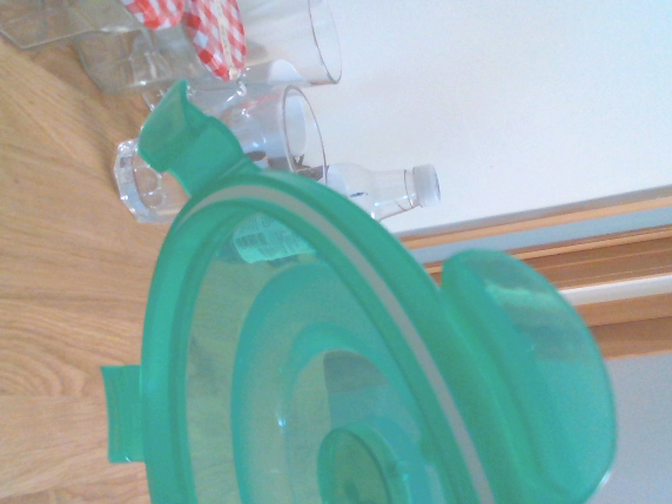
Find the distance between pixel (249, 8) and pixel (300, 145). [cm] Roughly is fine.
They're about 12 centimetres apart.
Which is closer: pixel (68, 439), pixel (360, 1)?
It's pixel (68, 439).
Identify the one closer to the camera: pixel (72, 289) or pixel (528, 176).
Pretty sure it's pixel (72, 289).
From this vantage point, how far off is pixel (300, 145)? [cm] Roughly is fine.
50 centimetres, roughly.
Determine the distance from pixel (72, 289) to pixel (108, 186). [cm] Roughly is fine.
Somewhere around 9 centimetres.
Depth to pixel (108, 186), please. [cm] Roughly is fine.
The camera is 50 centimetres from pixel (108, 186).
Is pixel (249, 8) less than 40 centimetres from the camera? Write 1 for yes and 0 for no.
0
